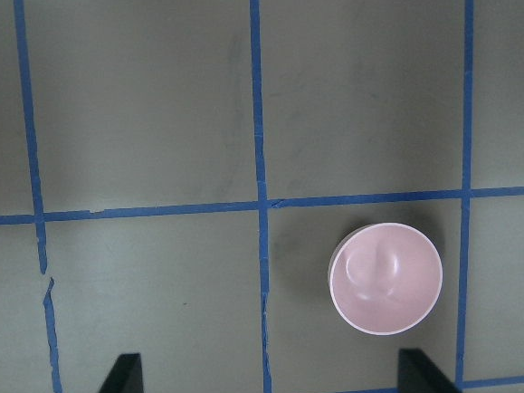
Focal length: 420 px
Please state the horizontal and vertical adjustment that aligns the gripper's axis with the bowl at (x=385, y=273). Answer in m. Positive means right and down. (0.156, 0.048)
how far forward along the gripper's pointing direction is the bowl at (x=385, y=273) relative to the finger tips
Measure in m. 0.316
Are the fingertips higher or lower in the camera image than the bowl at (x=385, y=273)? lower
